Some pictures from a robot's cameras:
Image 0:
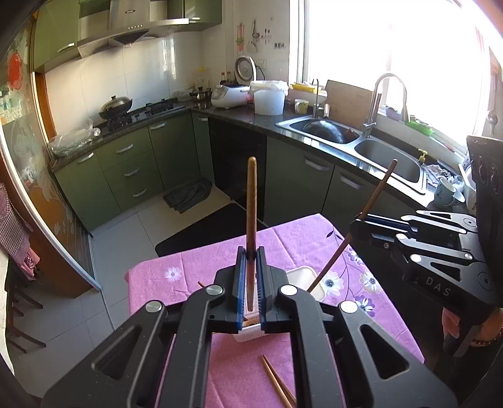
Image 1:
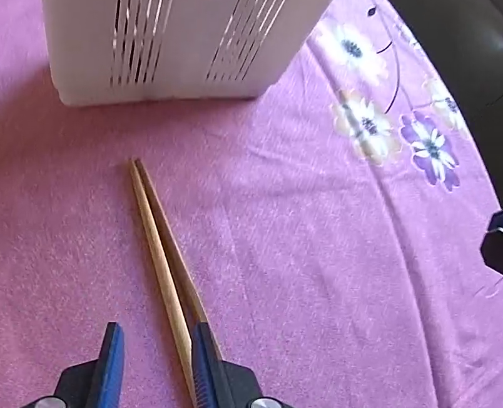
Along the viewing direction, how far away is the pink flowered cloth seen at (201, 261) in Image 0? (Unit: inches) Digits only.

18

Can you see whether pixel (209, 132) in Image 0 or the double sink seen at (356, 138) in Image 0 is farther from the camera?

pixel (209, 132) in Image 0

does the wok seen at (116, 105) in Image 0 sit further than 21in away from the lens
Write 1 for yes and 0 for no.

1

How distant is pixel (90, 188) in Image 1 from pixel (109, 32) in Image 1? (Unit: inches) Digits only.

3

